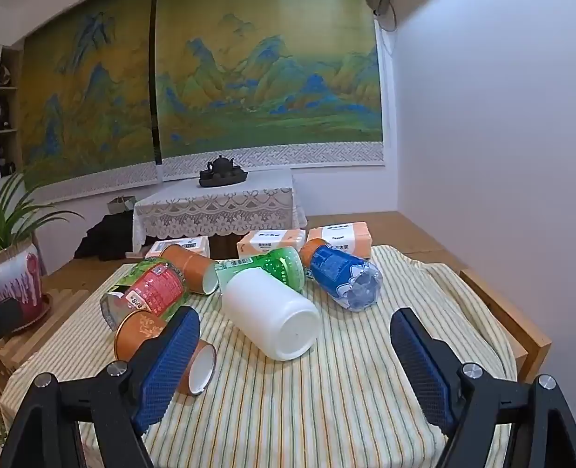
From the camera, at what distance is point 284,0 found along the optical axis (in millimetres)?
1427

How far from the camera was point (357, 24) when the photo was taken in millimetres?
1481

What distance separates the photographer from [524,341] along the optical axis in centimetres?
26.9

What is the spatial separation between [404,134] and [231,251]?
1.236 metres

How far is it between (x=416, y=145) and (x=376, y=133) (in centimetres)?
34.4

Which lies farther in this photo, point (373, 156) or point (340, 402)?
point (373, 156)

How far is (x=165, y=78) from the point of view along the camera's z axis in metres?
1.582

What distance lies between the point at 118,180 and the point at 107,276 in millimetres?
873

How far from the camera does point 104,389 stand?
0.055 meters

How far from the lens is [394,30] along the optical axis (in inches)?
54.70

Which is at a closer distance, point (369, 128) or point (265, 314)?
point (265, 314)

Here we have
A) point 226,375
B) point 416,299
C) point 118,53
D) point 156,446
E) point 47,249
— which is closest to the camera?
point 156,446

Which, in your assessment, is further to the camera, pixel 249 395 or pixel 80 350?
pixel 80 350

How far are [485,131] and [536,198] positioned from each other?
0.347 metres

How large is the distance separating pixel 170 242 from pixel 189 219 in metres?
0.677

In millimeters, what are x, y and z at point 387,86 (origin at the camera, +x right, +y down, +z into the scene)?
(643, -964, 1619)

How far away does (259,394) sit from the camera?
0.241 meters

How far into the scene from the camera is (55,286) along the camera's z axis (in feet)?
3.615

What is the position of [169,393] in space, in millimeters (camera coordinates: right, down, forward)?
(-36, 48, 72)

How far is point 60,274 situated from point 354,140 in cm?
196.8

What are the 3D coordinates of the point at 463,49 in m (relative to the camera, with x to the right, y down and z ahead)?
(0.710, -0.755, 0.827)

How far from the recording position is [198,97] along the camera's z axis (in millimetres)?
1644

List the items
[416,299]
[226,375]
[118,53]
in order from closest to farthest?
[226,375] → [416,299] → [118,53]
